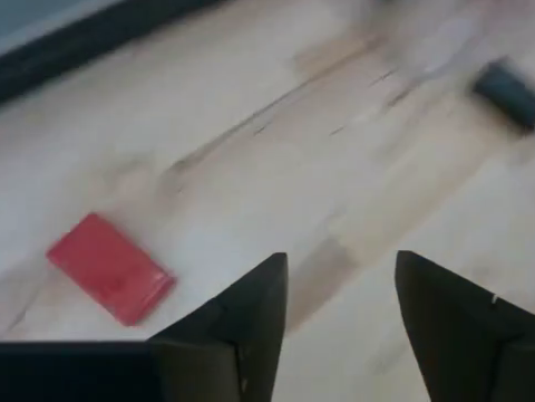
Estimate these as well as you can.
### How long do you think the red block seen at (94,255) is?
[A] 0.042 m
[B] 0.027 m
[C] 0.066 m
C

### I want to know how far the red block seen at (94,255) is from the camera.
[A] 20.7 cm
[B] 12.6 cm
A

